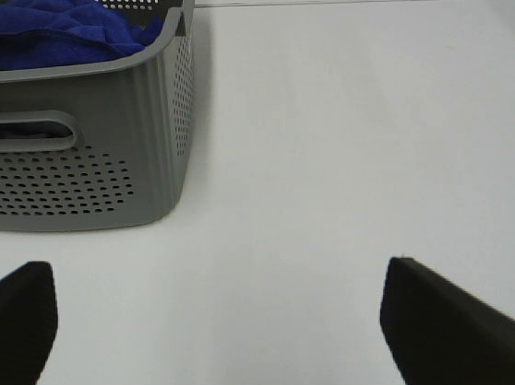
> Tell me the gap between the fingertips and the grey perforated basket at (x=101, y=165). Report lengths in cm.
25.0 centimetres
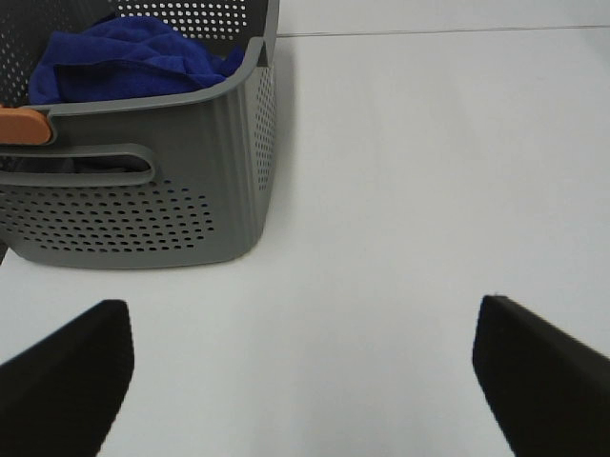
> Tell me the gap between the fingertips and the grey perforated basket at (x=152, y=206). Report lengths in cm.
25.9 centimetres
